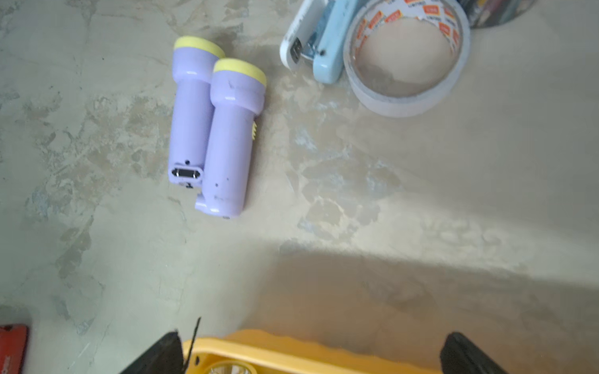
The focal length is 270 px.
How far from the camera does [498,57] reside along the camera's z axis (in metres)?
0.20

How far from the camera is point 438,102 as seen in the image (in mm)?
209

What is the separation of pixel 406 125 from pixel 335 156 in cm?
6.3

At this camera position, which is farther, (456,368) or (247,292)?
(247,292)

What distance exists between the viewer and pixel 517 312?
0.17 meters

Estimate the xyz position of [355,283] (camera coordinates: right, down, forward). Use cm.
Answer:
(4.5, 7.3, 21.1)

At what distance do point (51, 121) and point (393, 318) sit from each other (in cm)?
44.7

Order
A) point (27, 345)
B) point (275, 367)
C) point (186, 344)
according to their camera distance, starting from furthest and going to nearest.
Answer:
point (27, 345) → point (186, 344) → point (275, 367)

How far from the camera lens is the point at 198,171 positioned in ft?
0.79

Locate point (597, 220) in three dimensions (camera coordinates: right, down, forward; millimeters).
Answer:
(200, 21, 168)

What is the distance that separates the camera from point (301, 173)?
0.24 m

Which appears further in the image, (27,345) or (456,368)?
(27,345)

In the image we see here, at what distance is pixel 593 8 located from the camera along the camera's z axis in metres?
0.19

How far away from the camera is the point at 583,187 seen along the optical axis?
0.570ft

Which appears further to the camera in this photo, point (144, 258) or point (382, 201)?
point (144, 258)

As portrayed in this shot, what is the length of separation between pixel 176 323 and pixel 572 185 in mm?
339

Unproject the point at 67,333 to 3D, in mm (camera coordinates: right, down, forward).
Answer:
(-251, 149, 298)

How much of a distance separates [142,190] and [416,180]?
273mm

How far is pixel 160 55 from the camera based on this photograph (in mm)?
315

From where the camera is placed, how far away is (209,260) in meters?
0.26

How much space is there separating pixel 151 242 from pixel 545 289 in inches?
13.31

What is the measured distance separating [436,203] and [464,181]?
0.084ft

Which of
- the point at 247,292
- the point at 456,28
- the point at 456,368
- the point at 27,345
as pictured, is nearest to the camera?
the point at 456,368
